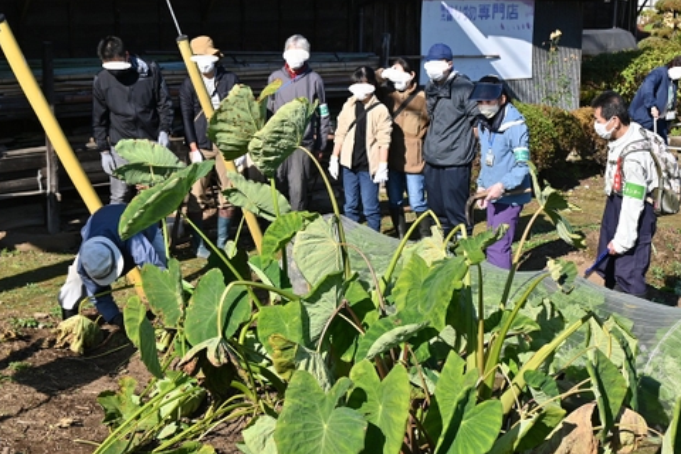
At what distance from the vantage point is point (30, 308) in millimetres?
8500

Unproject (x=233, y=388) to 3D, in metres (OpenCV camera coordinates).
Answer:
(-0.56, 0.85, 5.99)

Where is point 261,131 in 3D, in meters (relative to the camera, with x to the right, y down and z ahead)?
(-0.37, -0.45, 5.39)

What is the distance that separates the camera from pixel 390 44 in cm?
1444

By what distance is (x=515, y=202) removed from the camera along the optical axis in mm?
8505

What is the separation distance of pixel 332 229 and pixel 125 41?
7258 mm

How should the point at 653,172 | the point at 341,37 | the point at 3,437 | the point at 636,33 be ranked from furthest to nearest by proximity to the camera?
1. the point at 636,33
2. the point at 341,37
3. the point at 653,172
4. the point at 3,437

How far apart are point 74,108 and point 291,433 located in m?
7.75

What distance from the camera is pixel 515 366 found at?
5299 mm

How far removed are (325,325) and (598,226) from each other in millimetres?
7386

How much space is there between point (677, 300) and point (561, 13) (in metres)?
8.94

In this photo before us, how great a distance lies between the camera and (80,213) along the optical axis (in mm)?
11566

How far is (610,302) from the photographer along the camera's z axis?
20.5 ft

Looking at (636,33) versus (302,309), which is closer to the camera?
(302,309)

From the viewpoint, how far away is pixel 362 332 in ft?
16.3

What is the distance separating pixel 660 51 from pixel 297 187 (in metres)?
11.2

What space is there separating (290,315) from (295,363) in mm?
205

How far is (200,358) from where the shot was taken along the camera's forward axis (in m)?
5.86

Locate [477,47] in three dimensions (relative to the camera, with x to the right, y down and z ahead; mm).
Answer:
(1885, -2470, 15776)

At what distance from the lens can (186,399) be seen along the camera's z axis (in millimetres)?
5824

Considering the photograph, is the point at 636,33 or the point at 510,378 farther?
the point at 636,33

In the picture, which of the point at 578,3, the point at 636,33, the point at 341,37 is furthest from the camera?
the point at 636,33

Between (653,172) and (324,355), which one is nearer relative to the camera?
(324,355)
